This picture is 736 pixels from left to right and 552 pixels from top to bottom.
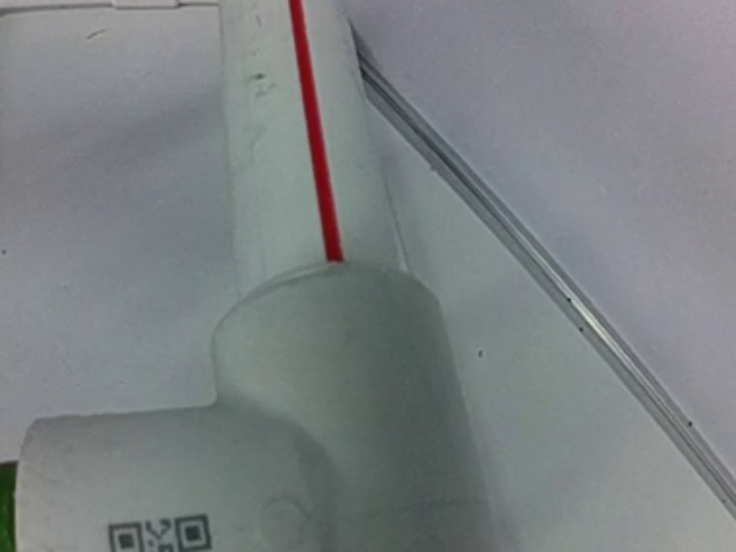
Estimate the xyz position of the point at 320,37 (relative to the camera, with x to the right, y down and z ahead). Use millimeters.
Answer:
(-8, -38, 103)

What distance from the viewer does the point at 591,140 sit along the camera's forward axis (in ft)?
1.771

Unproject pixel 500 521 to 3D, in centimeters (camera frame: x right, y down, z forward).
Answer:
(10.0, 18.7, 47.7)

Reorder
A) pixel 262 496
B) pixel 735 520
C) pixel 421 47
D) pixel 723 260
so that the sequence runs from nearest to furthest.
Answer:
pixel 262 496, pixel 723 260, pixel 735 520, pixel 421 47

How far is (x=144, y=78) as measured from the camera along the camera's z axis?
593 millimetres

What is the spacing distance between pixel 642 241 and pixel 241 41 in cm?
51.4

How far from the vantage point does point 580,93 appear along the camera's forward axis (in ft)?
1.720

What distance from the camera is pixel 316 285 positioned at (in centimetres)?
8.0

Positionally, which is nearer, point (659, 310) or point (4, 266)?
point (4, 266)

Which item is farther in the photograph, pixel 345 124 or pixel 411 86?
pixel 411 86

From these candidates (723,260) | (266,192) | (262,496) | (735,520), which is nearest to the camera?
(262,496)

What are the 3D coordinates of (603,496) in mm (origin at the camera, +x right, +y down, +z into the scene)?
(196, 182, 510)

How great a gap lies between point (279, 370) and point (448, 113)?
61.1 centimetres

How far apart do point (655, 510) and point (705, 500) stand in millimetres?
64

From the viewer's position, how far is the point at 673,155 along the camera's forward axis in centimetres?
48.5

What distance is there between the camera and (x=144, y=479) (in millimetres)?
64

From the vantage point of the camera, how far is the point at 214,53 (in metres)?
0.630

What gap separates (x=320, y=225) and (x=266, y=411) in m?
0.026

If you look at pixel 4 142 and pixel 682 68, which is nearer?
pixel 682 68

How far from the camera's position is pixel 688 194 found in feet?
1.610

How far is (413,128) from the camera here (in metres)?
0.652

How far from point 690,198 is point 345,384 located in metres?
0.496

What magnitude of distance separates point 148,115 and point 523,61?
13.19 inches
